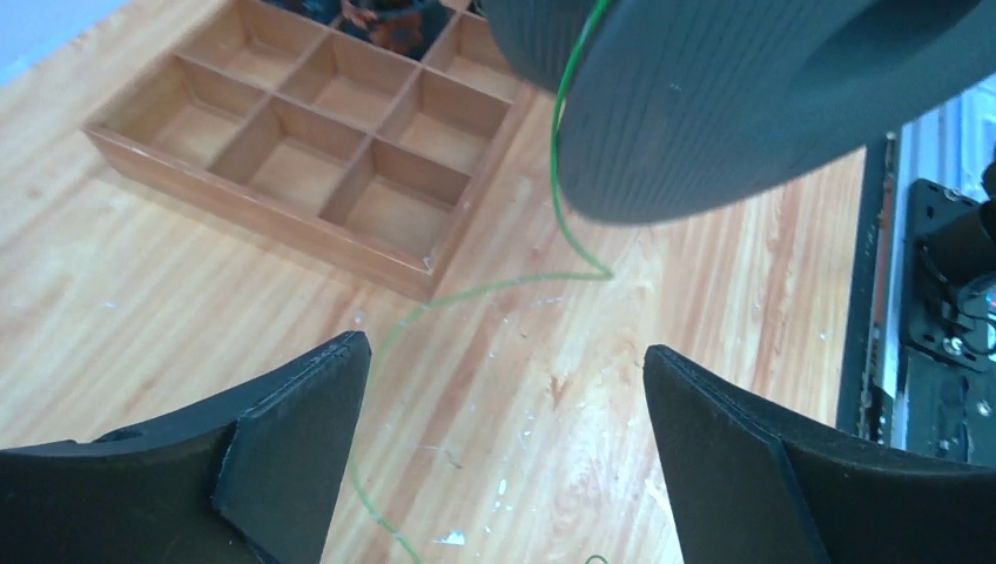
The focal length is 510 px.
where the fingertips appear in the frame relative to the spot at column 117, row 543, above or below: Above.
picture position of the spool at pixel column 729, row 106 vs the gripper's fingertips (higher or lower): Higher.
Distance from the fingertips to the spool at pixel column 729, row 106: 9.2 cm.
